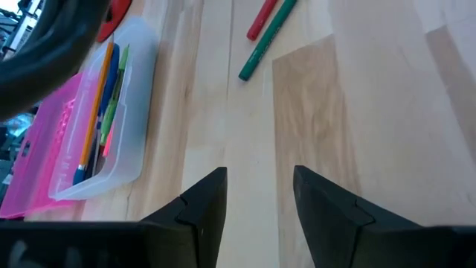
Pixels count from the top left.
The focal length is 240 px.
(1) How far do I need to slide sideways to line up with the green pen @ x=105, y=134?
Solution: Left: 171 millimetres
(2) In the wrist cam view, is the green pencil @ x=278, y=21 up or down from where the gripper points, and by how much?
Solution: Up: 76 millimetres
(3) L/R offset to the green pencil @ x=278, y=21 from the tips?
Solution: Right: 20 millimetres
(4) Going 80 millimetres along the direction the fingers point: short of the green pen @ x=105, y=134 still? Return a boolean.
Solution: True
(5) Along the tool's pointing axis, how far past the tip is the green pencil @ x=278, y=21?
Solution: 113 millimetres
